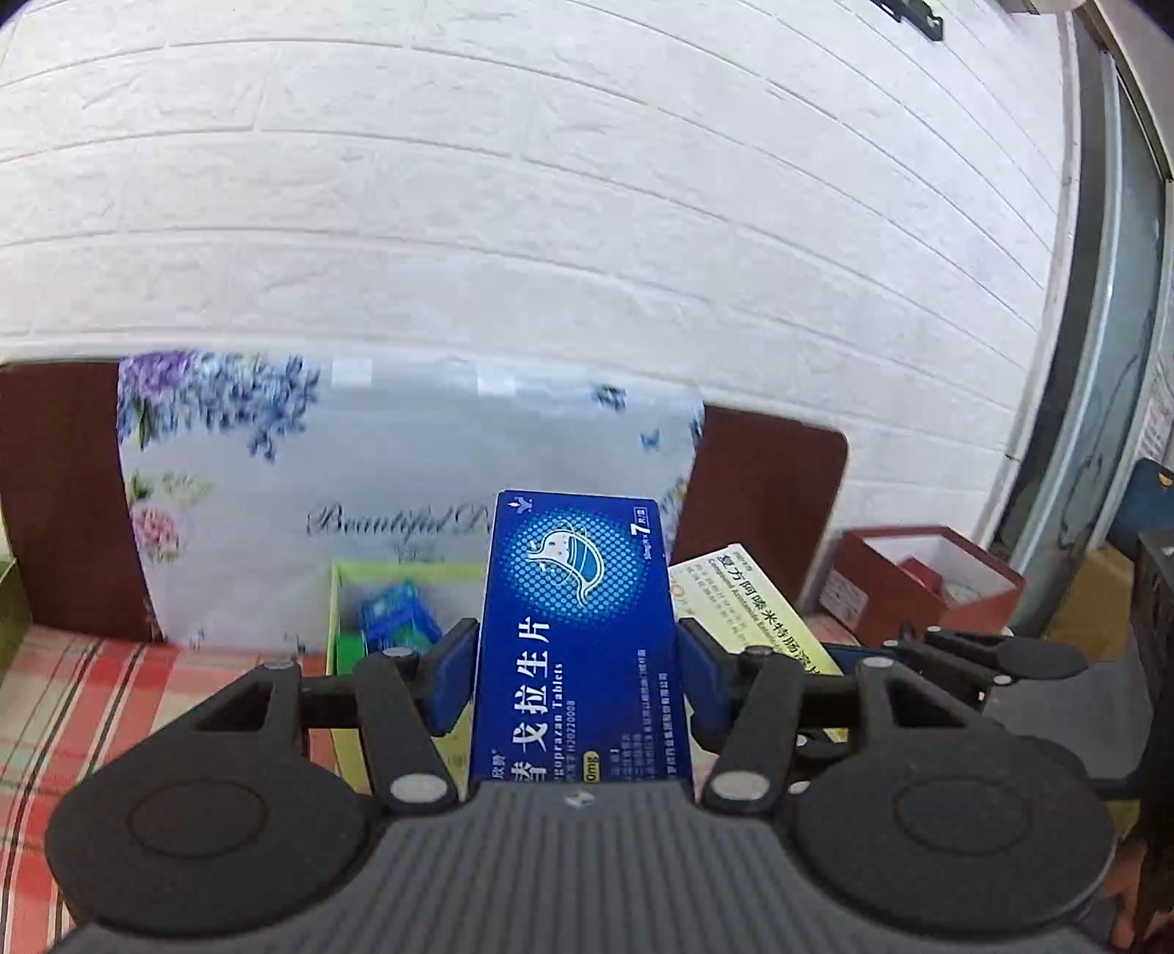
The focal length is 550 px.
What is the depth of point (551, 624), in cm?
13.8
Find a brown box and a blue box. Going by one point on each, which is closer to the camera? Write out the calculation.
Brown box: at (870, 594), depth ≈ 58.3 cm
Blue box: at (577, 697), depth ≈ 12.5 cm
Comparison: 12.5 < 58.3
Closer: blue box
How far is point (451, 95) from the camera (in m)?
0.312
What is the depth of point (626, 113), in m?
0.358
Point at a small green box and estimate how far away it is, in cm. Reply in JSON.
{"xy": [450, 588], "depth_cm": 45.4}
